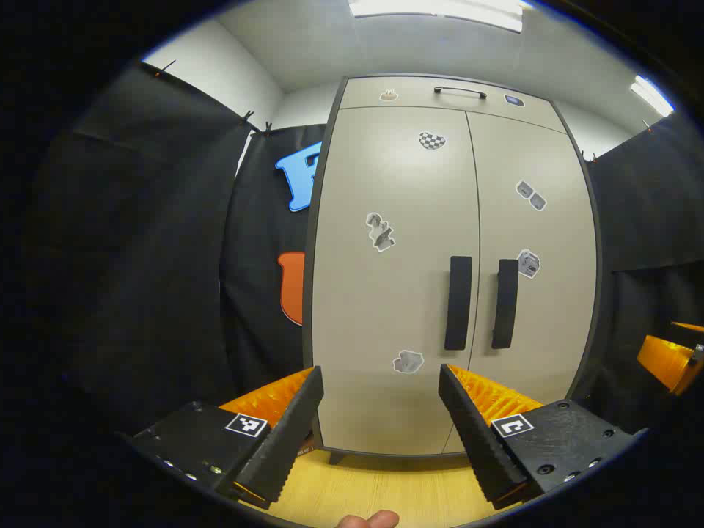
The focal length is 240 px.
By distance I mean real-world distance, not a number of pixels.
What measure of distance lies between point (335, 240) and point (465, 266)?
0.182 metres

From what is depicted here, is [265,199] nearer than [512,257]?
No

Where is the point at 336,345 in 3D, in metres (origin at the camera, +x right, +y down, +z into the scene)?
(-0.026, 0.136, 0.326)

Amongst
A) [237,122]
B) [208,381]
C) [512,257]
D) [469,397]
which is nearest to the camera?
[469,397]

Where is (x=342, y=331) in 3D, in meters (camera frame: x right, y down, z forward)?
(-0.015, 0.109, 0.325)

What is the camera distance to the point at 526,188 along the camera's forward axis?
0.918ft

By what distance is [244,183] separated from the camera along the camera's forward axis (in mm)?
799

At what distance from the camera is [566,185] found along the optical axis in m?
0.260

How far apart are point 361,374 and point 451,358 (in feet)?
0.451

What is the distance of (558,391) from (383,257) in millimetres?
443

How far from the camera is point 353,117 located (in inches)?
13.63

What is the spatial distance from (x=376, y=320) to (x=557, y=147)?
1.644 ft

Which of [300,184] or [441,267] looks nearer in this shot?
[441,267]

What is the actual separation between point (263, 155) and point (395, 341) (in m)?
0.914

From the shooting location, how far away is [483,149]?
0.984 feet

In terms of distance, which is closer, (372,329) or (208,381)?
(372,329)

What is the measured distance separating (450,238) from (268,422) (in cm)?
31.3

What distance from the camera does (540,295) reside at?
265mm

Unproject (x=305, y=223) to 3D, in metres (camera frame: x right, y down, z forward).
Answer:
(-0.157, -0.152, 0.759)

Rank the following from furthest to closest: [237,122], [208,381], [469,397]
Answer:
[237,122] → [208,381] → [469,397]

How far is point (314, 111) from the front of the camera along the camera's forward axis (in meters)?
0.846

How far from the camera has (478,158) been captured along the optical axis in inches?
11.86

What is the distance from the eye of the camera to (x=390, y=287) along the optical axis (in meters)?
0.317
